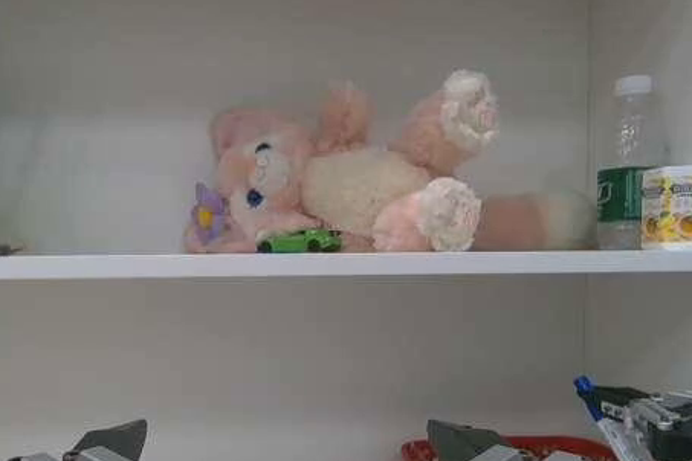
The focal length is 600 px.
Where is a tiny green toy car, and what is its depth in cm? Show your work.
Position in the image: (303, 240)
Edges: (263, 241), (341, 241)
Size in the image = 341 − 263 = 78 px
Actual size ≈ 7.4 cm
Depth = focal length × actual size ÷ size in the image = 600 × 7.4 ÷ 78 = 56.9 cm
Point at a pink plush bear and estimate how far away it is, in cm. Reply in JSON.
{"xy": [347, 179], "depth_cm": 60.8}
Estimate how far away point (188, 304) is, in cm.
72.3
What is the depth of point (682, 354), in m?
0.60
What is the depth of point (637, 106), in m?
0.61
